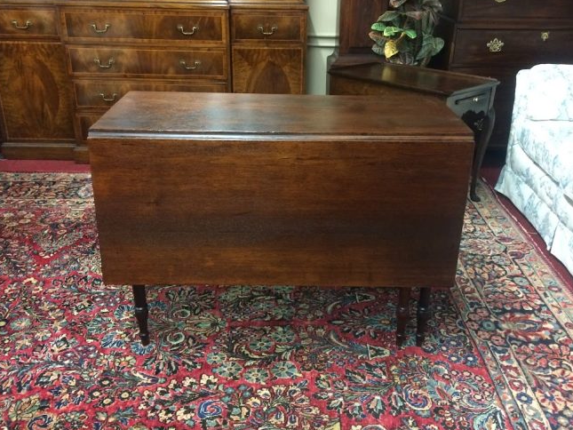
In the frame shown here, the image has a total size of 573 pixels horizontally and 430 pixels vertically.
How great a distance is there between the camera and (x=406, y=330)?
206 centimetres

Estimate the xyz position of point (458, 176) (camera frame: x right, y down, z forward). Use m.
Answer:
(0.50, -0.11, 1.69)

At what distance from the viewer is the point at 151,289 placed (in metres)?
2.33

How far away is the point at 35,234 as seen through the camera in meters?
2.70

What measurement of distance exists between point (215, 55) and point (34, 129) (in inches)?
47.7

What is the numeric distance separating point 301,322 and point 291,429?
52cm

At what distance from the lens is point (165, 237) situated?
1744 mm

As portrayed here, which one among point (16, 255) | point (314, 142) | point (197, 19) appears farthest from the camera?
point (197, 19)

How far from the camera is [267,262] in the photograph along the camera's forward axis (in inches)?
69.5

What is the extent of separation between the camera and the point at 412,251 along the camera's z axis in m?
1.76

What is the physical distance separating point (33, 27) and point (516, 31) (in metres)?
2.70

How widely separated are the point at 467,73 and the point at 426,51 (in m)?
0.26

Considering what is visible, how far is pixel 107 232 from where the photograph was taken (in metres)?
1.74

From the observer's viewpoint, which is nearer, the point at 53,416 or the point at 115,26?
the point at 53,416

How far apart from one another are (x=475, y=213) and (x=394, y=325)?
3.52 ft

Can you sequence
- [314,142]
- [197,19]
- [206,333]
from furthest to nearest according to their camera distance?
[197,19] → [206,333] → [314,142]

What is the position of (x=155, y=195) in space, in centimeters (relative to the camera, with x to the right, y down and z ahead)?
(-38, -6, 170)

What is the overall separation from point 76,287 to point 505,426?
5.27ft

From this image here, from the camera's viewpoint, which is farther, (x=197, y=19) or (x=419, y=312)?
(x=197, y=19)

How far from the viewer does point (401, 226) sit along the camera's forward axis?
1.73 m

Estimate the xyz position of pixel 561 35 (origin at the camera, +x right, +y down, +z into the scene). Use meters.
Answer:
(1.54, -1.00, 3.24)

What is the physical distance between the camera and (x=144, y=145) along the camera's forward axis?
1.65 metres

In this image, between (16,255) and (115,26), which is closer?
(16,255)
